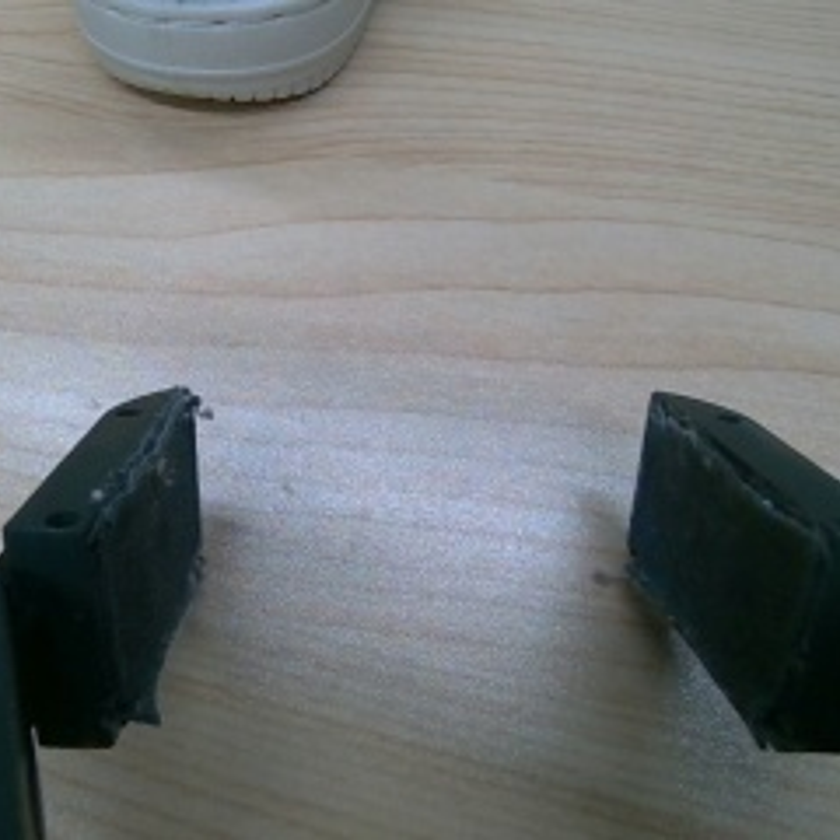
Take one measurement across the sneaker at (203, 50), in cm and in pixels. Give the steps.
Actual size ≈ 4.9 cm
Edge pixels: (96, 50), (351, 50)
Size in the image = 351 − 96 = 255 px
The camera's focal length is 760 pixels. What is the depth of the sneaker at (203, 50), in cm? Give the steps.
Distance from the camera = focal length × actual size ÷ size in the image = 760 × 4.9 ÷ 255 = 14.6 cm
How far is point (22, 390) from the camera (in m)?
0.12
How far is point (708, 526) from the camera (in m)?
0.08
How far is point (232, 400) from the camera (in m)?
0.12
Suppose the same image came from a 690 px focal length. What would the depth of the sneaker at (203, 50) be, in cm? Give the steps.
Distance from the camera = focal length × actual size ÷ size in the image = 690 × 4.9 ÷ 255 = 13.3 cm
